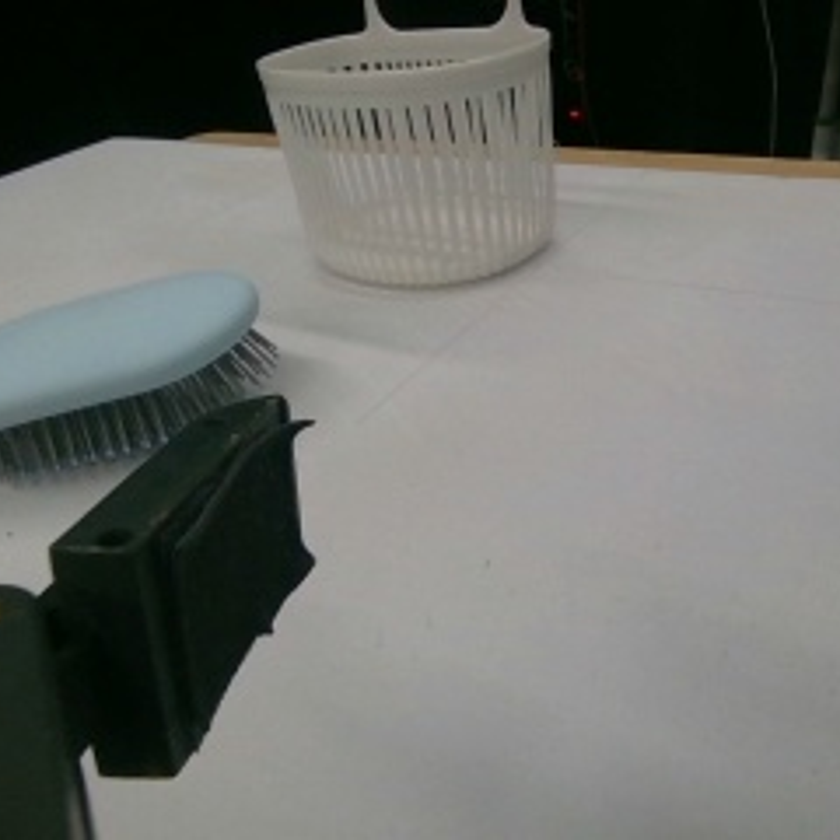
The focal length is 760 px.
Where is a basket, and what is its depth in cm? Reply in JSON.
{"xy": [411, 117], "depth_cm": 29.5}
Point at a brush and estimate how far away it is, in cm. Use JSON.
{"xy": [68, 393], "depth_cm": 22.9}
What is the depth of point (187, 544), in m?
0.069
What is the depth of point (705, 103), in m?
1.608
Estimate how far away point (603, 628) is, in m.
0.180
